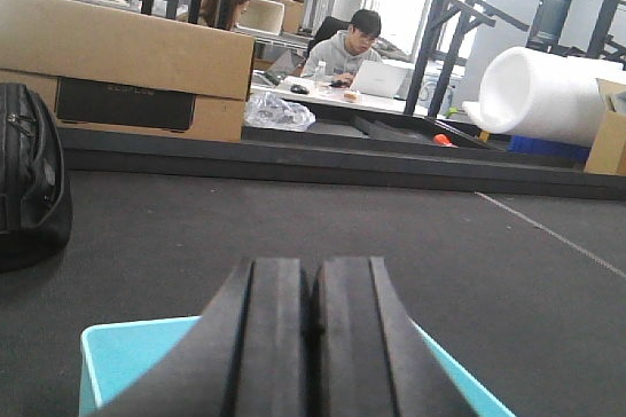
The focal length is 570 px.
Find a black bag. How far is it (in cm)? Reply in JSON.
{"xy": [8, 198], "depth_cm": 65.1}
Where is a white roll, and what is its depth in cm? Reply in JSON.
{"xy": [535, 94], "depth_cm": 184.4}
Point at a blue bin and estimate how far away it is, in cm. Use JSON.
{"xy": [120, 352], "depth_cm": 45.4}
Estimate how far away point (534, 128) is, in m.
1.890
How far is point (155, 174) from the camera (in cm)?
112.6
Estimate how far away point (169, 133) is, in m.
1.162
